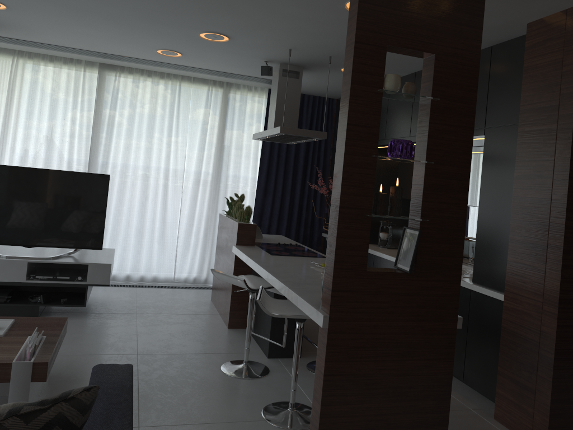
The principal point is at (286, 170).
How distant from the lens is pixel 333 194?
96.7 inches

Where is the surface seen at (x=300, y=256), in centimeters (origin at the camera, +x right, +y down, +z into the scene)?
(12, 73, 418)

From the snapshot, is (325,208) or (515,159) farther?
(325,208)

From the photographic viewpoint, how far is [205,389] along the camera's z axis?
3170 millimetres

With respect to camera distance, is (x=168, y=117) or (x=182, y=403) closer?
(x=182, y=403)

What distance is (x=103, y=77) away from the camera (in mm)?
5823

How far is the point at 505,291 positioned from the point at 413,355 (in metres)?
1.02

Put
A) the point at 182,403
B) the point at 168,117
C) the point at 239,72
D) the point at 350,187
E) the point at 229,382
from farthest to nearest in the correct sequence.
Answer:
the point at 168,117
the point at 239,72
the point at 229,382
the point at 182,403
the point at 350,187

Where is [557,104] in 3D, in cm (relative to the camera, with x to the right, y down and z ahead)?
(160, -39, 292)

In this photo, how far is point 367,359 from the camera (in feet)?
7.95

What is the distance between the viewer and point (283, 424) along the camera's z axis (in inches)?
110

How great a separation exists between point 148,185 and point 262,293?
3.39 m

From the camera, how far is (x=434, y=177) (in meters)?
2.53

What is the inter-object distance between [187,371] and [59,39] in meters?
3.38

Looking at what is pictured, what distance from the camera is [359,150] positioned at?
7.89 feet

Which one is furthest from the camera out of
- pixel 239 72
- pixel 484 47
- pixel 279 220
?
pixel 279 220

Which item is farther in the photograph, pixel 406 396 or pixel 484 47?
pixel 484 47

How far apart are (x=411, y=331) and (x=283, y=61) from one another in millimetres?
3091

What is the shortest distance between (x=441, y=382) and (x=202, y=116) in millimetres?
4454

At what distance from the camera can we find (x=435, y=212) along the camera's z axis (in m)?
2.53

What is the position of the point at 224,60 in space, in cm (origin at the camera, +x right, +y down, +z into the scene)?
(-63, -112, 503)

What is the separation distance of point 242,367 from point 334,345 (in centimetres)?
141

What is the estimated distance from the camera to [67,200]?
4.49 m
